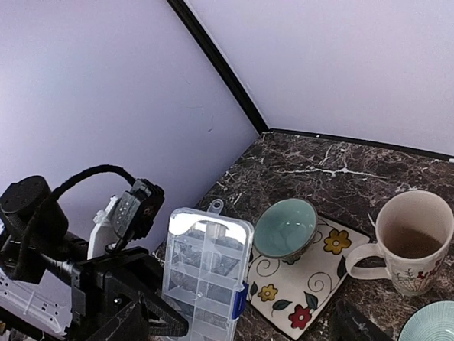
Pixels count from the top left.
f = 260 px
[request] Relative to the gripper, is the tall patterned mug at (415, 225) on the right or the left in this photo?
[reply] right
[request] Looking at the picture, would you say the square flowered tray at (289, 292) is left or right of the bowl at (436, 336)?
[reply] left
[request] The bowl at (436, 336) is fixed. To meet it, should the square flowered tray at (289, 292) go farther from the camera or closer to the camera? Reply with one of those two words.
[reply] closer
